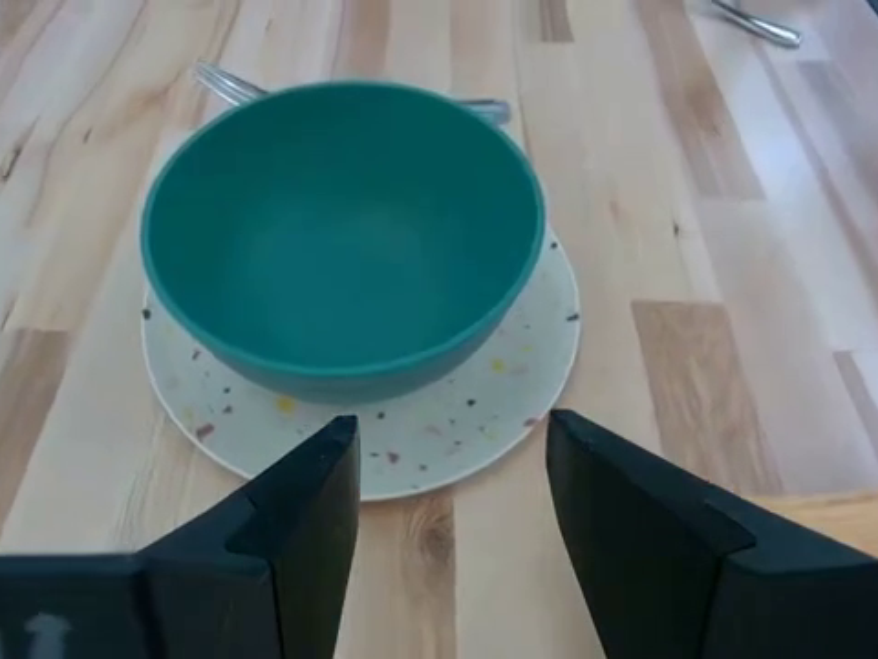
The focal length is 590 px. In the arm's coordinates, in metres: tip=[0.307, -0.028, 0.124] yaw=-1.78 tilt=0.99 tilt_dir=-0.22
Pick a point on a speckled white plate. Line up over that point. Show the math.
Speckled white plate: pixel (439, 431)
Spot straight below the gripper: (416, 604)
Error right in the picture ≈ 0.011 m
Error up in the picture ≈ 0.066 m
Picture right, in the arm's axes = (cos(yaw), sin(yaw)) = (cos(-1.78), sin(-1.78)) = (-0.208, -0.978)
Picture up, in the arm's axes = (-sin(yaw), cos(yaw)) = (0.978, -0.208)
Move = error right * picture right + error up * picture up = 0.011 * (-0.208, -0.978) + 0.066 * (0.978, -0.208) = (0.062, -0.024) m
Goal = tip + move = (0.307, -0.028) + (0.062, -0.024) = (0.369, -0.052) m
Distance to move = sqrt(0.062^2 + (-0.024)^2) = 0.066 m
Lined up before moving (within 0.02 m)? 0.066 >= 0.02, so no
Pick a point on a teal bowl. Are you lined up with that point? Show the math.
Teal bowl: pixel (342, 222)
Spot straight below the gripper: (416, 604)
Error right in the picture ≈ -0.033 m
Error up in the picture ≈ 0.167 m
Picture right, in the arm's axes = (cos(yaw), sin(yaw)) = (cos(-1.78), sin(-1.78)) = (-0.208, -0.978)
Picture up, in the arm's axes = (-sin(yaw), cos(yaw)) = (0.978, -0.208)
Move = error right * picture right + error up * picture up = -0.033 * (-0.208, -0.978) + 0.167 * (0.978, -0.208) = (0.170, -0.002) m
Goal = tip + move = (0.307, -0.028) + (0.170, -0.002) = (0.477, -0.030) m
Distance to move = sqrt(0.170^2 + (-0.002)^2) = 0.170 m
Lined up (within 0.02 m)? 0.170 >= 0.02, so no
